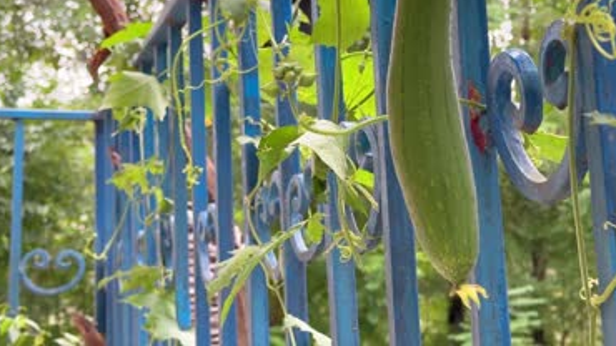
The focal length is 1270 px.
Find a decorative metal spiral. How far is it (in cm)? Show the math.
Position in the image: (531, 113)
Edges: (538, 202), (546, 30)
Size in pixels = √((546 − 538)² + (202 − 30)²) = 172 px
Physical size ≈ 15.5 cm
Depth = focal length × physical size ÷ size in pixels = 1270 × 15.5 ÷ 172 = 114.4 cm
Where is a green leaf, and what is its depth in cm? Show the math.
Position in the image: (247, 263)
Edges: (208, 293), (318, 213)
Size in pixels = √((318 − 208)² + (293 − 213)²) = 136 px
Physical size ≈ 15.7 cm
Depth = focal length × physical size ÷ size in pixels = 1270 × 15.7 ÷ 136 = 146.6 cm
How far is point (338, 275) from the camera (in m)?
1.518
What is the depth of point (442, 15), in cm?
100.2
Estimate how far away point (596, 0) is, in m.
1.090
